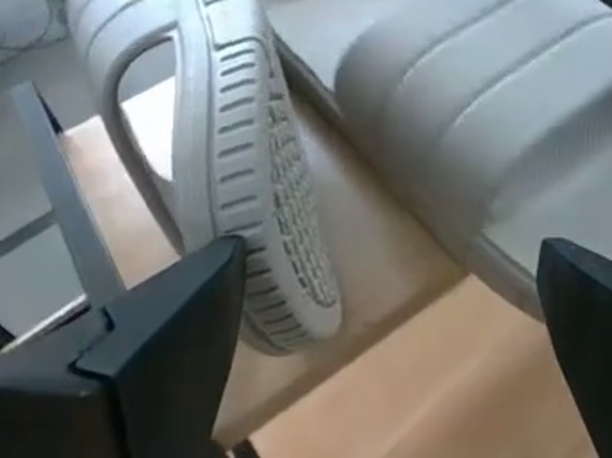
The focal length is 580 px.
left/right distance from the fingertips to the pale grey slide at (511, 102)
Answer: right by 38 mm
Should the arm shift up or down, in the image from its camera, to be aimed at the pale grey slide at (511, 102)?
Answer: up
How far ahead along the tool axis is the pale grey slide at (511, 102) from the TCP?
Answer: approx. 73 mm
